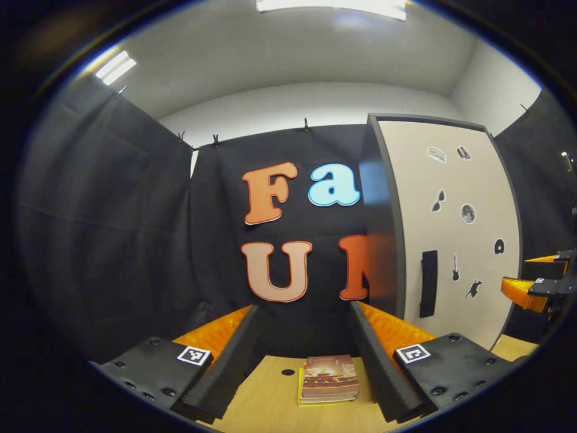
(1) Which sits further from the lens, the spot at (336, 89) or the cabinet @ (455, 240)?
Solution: the spot at (336, 89)
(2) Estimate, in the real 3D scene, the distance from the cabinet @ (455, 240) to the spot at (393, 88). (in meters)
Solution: roughly 2.26 m
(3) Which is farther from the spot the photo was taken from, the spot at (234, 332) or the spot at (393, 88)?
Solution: the spot at (393, 88)
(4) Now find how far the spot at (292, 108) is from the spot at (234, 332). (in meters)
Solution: roughly 1.91 m
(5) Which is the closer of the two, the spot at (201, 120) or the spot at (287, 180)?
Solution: the spot at (287, 180)
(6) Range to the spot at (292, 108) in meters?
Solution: roughly 1.55 m
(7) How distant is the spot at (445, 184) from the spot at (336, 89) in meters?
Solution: roughly 1.93 m
